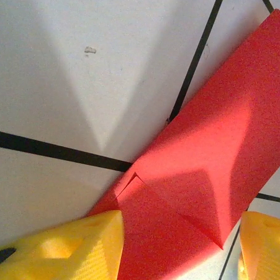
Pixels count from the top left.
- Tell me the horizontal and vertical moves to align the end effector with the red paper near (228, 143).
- Approximately 2.3 centimetres to the right and 1.4 centimetres up.
